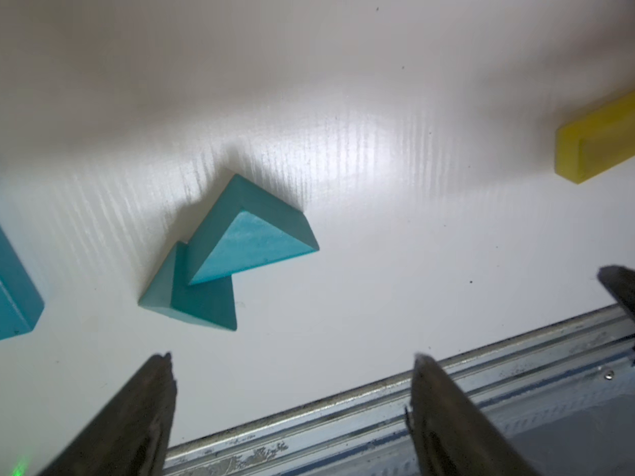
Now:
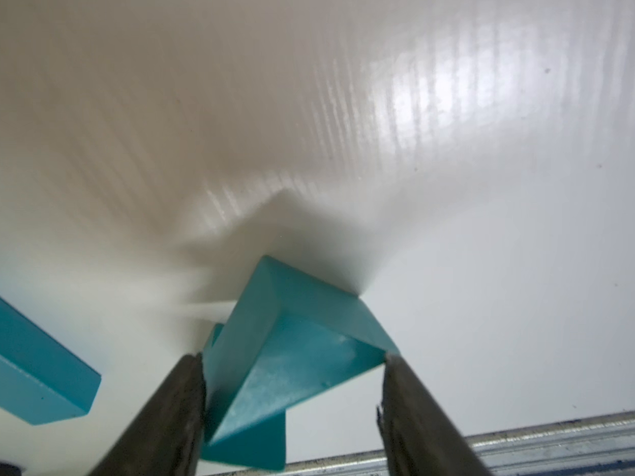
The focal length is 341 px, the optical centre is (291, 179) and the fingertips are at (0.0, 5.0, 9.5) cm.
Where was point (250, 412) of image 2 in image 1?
[216, 268]
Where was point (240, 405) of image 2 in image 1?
[210, 262]
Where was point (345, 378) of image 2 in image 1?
[281, 258]
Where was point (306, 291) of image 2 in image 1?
[263, 199]
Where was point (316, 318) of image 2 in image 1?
[266, 218]
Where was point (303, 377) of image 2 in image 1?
[252, 253]
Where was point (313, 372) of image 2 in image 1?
[260, 251]
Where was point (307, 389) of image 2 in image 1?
[255, 261]
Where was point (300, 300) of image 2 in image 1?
[258, 205]
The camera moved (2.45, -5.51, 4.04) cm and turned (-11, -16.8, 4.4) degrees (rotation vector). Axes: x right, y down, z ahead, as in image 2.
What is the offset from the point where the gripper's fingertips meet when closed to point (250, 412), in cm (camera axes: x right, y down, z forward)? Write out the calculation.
In image 1: (216, 268)
Lens distortion: small
Corrected for the turn = (216, 268) rotated by (11, 16.8, -4.4) degrees = (322, 201)
Parallax in y = 201 - 412 = -211 px
Pixels from centre = 201 - 179 = 22 px
Depth = (focal length * move down - pixels from centre * move ahead) / parallax = (341 * (-5.51) - 22 * 4.04) / (-211) = (-1878.91 - 88.88) / (-211) = -1967.79 / (-211) = 9.3 cm
Right of the camera ≈ -1.1 cm
Down from the camera ≈ 6.0 cm
From the fingertips = (right, down, depth) - fingertips = (-1.1, 6.0, 9.3) - (0.0, 5.0, 9.5) = (-1.1, 1.0, -0.2) cm
Between the fingers? yes
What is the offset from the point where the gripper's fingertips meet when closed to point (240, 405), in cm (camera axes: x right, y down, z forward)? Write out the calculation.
In image 1: (210, 262)
Lens distortion: small
Corrected for the turn = (210, 262) rotated by (11, 16.8, -4.4) degrees = (316, 195)
Parallax in y = 195 - 405 = -210 px
Pixels from centre = 195 - 179 = 16 px
Depth = (focal length * move down - pixels from centre * move ahead) / parallax = (341 * (-5.51) - 16 * 4.04) / (-210) = (-1878.91 - 64.64) / (-210) = -1943.55 / (-210) = 9.3 cm
Right of the camera ≈ -1.4 cm
Down from the camera ≈ 5.7 cm
From the fingertips = (right, down, depth) - fingertips = (-1.4, 5.7, 9.3) - (0.0, 5.0, 9.5) = (-1.4, 0.7, -0.2) cm
Between the fingers? yes
